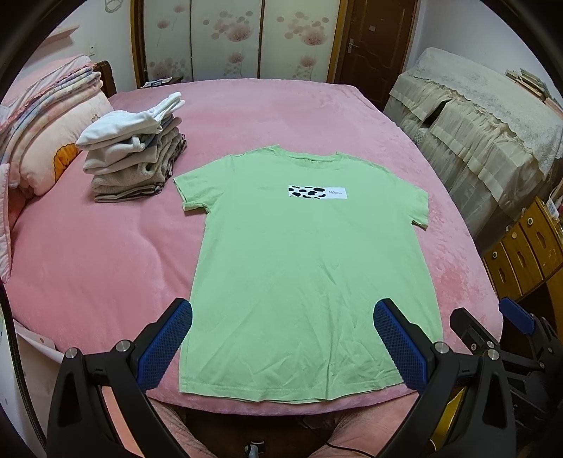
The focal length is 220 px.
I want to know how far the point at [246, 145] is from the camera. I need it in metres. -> 0.605
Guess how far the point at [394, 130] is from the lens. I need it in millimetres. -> 777
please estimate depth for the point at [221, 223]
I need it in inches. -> 16.3
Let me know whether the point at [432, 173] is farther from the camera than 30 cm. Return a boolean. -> True
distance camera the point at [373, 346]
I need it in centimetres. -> 29.8
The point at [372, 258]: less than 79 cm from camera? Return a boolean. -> True
